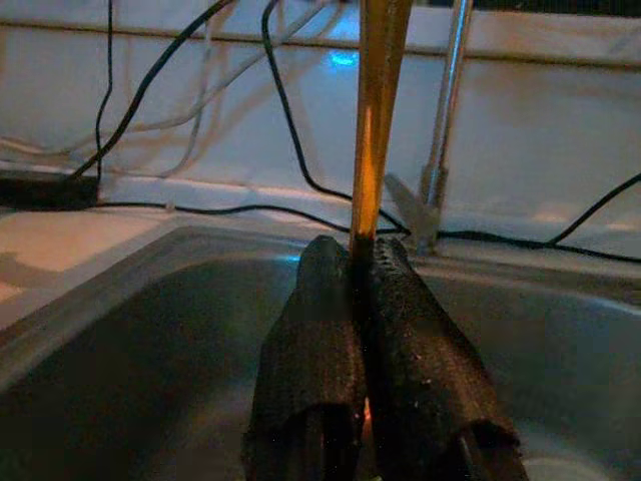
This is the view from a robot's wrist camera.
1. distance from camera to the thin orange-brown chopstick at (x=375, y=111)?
Roughly 7.0 centimeters.
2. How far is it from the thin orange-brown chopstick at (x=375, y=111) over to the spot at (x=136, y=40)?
Roughly 45.6 centimeters.
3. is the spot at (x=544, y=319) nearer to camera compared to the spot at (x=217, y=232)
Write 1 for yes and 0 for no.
1
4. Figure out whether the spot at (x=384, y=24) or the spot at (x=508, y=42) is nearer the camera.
The spot at (x=384, y=24).
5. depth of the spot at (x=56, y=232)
Roughly 39.6 centimeters.
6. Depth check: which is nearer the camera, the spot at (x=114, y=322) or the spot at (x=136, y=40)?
The spot at (x=114, y=322).
